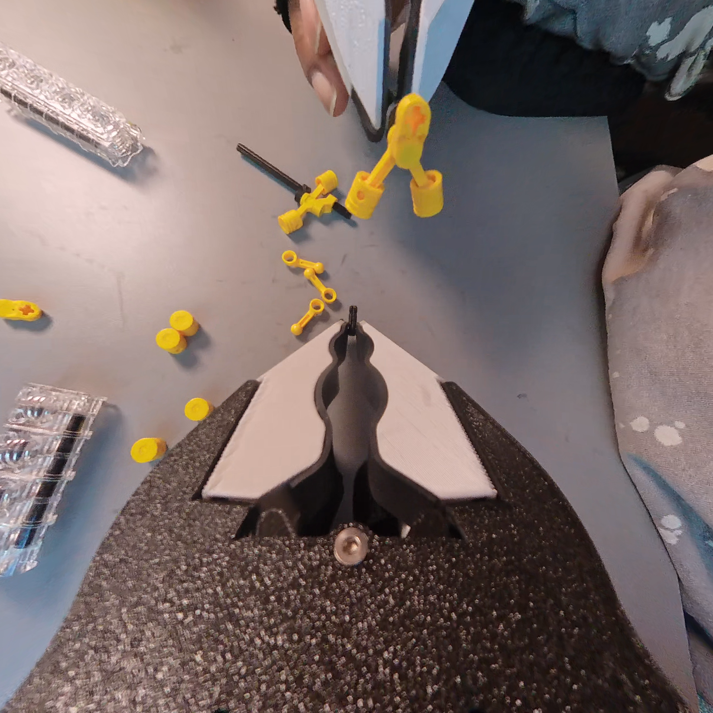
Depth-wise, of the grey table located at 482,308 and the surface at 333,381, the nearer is the surface at 333,381.
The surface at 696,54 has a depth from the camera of 22 centimeters.
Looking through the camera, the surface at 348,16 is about 8 centimeters away.
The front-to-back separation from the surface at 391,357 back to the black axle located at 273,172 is 6 centimeters.
